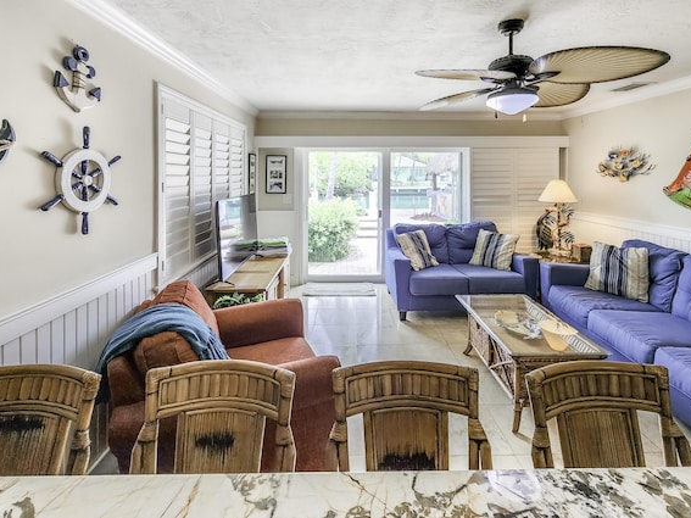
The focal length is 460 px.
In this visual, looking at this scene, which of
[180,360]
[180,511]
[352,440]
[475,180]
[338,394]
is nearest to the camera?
[180,511]

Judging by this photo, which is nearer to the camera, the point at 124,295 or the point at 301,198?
the point at 124,295

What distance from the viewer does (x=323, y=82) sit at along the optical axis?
426cm

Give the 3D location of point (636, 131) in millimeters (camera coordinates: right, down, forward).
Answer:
(2984, -1311, 4745)

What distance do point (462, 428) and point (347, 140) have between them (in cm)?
431

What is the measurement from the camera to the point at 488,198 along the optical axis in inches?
245

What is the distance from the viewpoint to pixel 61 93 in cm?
198

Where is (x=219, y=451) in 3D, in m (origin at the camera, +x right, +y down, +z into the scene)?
(-0.32, 0.49, 1.18)

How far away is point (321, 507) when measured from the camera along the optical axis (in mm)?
876

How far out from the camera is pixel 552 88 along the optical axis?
2.90 metres

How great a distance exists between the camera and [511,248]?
5.15 m

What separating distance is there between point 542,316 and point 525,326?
0.34m

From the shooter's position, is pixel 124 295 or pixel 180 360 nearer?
pixel 180 360

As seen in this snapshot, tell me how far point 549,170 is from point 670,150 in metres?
1.95

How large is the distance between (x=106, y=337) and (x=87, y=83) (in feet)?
4.10

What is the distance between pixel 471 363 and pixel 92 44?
3233mm

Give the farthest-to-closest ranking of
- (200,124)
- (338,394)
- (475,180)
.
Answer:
(475,180), (200,124), (338,394)

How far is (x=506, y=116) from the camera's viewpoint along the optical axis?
6.14 m

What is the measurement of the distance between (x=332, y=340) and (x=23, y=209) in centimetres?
282

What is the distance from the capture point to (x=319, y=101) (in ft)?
17.4

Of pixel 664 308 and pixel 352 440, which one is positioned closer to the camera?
pixel 352 440

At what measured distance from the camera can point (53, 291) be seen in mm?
1971

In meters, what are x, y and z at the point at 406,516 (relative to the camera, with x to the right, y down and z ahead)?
(0.11, 0.47, 0.85)
